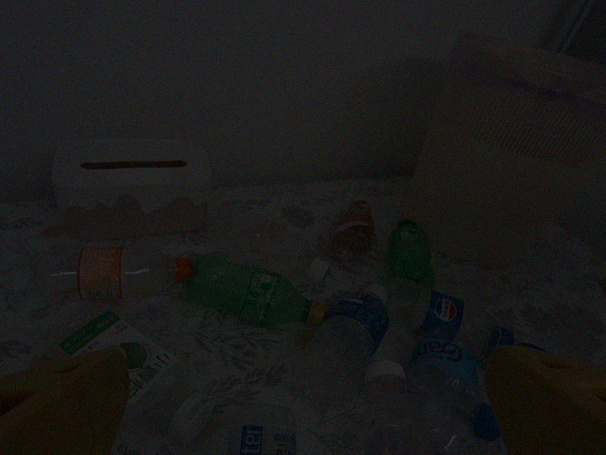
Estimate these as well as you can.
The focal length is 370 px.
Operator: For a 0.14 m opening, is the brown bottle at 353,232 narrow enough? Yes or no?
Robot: Yes
